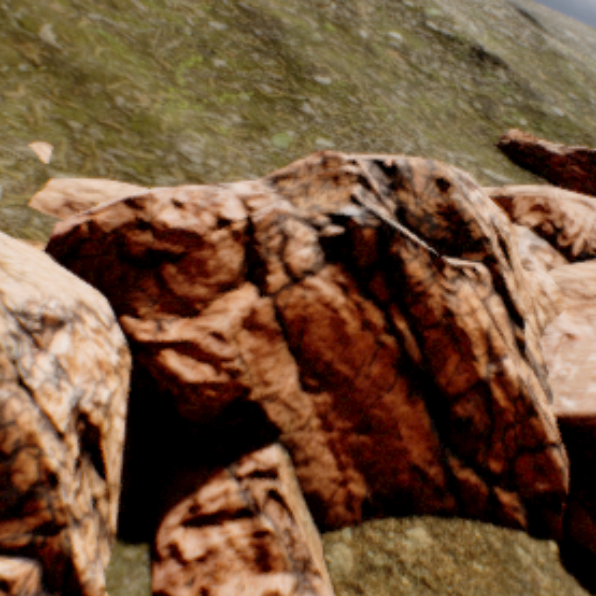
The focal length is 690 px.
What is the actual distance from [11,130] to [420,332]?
668 inches

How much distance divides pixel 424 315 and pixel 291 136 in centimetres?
1673

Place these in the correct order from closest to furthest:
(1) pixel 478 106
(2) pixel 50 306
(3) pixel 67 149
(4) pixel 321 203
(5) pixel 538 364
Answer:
(2) pixel 50 306, (4) pixel 321 203, (5) pixel 538 364, (3) pixel 67 149, (1) pixel 478 106

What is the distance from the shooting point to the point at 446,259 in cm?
2270

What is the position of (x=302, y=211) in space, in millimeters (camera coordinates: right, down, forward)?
(266, -2805, 21788)

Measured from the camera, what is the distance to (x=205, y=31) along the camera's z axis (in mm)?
40162

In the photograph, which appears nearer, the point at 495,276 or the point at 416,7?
the point at 495,276

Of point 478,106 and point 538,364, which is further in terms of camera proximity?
point 478,106

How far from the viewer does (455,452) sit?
68.0 ft

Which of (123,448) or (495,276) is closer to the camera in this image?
(123,448)

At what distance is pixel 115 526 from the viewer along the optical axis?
57.3 feet

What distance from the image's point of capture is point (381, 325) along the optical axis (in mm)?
20370

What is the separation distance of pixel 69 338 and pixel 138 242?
4.52 m

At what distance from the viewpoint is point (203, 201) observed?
68.8 feet

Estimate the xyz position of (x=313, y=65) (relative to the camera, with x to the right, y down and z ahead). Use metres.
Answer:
(1.09, -14.35, 41.35)

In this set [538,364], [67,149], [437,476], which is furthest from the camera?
[67,149]

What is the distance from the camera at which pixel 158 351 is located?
61.5 ft

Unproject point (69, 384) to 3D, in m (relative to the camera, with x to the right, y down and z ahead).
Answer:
(-4.52, 1.66, 15.38)

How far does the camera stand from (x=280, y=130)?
34.7m

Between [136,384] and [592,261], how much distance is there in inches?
975

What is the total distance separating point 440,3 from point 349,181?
148 ft

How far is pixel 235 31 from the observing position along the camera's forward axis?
4167cm

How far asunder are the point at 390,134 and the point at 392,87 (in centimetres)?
799
